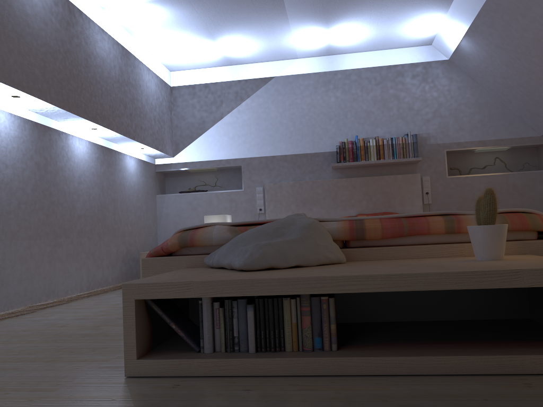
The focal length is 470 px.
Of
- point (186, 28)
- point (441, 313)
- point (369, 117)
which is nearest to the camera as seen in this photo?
point (441, 313)

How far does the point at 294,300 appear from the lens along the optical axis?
1.55 metres

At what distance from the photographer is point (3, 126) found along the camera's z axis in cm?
298

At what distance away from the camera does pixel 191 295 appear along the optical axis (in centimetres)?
152

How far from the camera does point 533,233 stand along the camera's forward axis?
211cm

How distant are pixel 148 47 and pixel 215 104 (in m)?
0.97

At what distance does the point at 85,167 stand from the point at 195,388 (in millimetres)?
2980

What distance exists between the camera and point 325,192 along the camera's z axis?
503 cm

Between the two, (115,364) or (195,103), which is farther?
(195,103)

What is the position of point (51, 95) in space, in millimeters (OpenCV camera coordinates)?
(-1464, -722, 3133)

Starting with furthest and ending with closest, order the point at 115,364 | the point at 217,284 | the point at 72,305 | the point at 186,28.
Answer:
1. the point at 186,28
2. the point at 72,305
3. the point at 115,364
4. the point at 217,284

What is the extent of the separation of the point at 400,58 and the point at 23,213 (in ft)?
13.1

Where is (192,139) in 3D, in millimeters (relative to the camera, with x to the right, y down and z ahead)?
(-909, -739, 5390)

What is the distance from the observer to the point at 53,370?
167cm

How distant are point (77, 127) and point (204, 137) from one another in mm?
1773

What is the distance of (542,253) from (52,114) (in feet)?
10.4

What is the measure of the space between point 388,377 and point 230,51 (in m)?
4.21

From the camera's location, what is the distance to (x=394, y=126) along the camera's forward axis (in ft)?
16.6

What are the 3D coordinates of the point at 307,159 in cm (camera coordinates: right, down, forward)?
(39, -49, 519)

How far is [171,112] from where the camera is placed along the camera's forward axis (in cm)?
543

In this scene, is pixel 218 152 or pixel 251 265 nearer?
pixel 251 265

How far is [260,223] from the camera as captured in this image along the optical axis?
2409mm

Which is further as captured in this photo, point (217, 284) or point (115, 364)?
point (115, 364)
